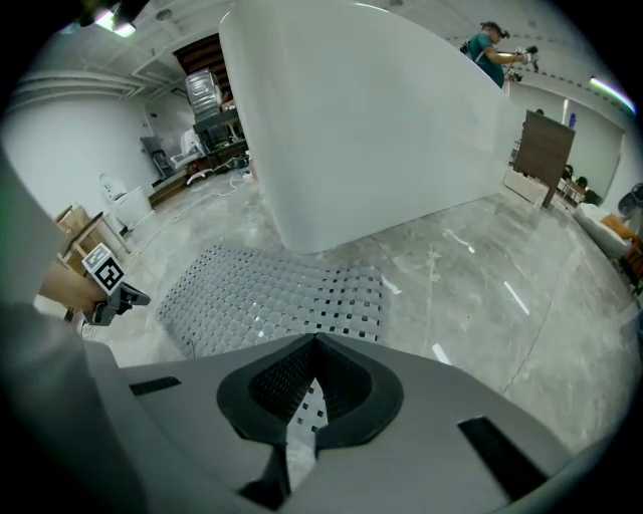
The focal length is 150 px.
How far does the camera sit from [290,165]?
27.3 cm

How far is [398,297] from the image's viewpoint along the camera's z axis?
12.04 inches

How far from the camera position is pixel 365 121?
0.825 ft

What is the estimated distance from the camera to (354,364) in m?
0.066

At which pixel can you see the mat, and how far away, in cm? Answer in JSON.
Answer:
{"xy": [272, 296], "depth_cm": 35.0}

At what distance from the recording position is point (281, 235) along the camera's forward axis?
1.414 feet

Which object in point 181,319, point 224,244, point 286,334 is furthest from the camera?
point 224,244

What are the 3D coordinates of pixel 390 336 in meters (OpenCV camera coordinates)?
(0.136, 0.149, 0.253)

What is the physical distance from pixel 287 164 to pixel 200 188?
2.012 metres

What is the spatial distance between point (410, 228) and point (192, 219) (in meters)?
1.203

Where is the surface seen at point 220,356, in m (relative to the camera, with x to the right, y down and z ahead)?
(-0.051, 0.052, 0.063)

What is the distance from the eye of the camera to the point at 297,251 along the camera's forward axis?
0.439 m

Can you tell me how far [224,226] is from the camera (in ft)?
2.120

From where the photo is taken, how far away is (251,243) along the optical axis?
0.513 metres

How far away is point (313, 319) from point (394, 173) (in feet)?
1.378

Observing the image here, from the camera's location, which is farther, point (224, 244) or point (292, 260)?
point (224, 244)

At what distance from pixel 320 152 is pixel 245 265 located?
36.8 cm

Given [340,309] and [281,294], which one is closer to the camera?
[340,309]

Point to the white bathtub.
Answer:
(372, 111)
